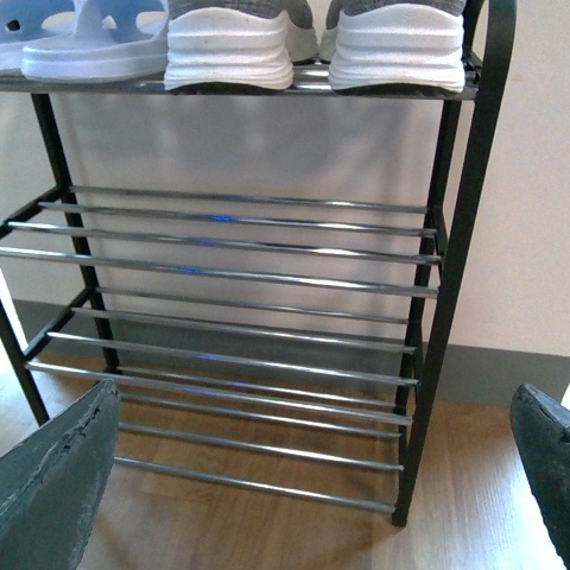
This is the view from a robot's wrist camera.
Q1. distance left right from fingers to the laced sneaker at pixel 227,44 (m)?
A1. Looks like 0.043 m left.

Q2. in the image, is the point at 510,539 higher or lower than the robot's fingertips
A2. In the image, the point at 510,539 appears lower than the robot's fingertips.

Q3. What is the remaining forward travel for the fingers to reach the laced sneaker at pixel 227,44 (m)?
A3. Something like 0.292 m.

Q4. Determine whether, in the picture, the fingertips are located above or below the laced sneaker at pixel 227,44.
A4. The fingertips appear below the laced sneaker at pixel 227,44 in the picture.

